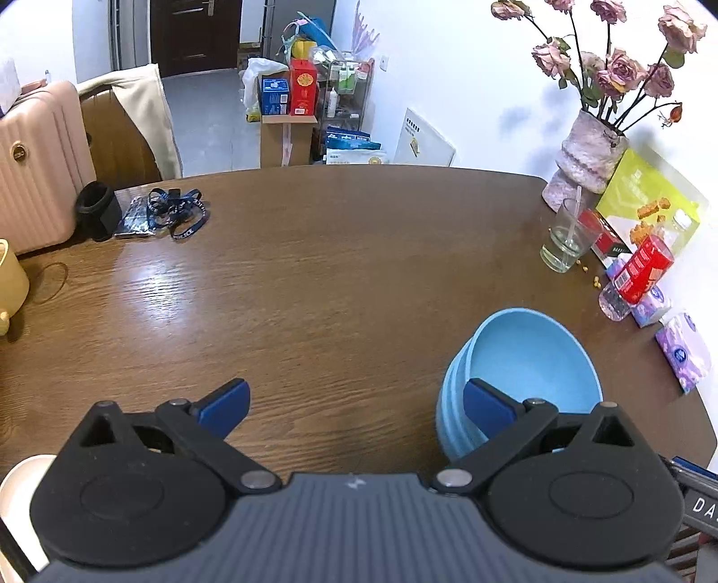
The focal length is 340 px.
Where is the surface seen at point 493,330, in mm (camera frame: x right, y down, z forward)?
(115, 26, 269)

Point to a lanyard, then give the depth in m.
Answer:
[180,211], 0.416 m

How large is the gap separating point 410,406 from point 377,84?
1.816 m

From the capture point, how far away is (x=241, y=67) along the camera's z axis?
10.298 feet

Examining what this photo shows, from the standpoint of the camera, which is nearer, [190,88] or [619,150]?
[619,150]

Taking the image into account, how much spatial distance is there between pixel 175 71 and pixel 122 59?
98.3cm

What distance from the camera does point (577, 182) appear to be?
547 millimetres

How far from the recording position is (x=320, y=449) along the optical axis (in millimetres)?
277

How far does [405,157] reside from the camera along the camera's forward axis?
4.702 feet

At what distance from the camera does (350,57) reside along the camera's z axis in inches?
66.63

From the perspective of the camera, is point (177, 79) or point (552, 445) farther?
point (177, 79)

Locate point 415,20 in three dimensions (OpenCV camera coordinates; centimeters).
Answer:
(25.8, -125.5, 110.0)

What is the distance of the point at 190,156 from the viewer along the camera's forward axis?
189.9 cm

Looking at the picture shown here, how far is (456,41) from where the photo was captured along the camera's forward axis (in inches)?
36.46

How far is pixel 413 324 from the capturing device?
0.381 m

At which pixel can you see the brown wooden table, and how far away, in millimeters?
(337, 269), 415 millimeters

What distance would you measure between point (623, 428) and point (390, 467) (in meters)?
0.240

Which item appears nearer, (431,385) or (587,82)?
(431,385)

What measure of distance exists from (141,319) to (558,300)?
570mm
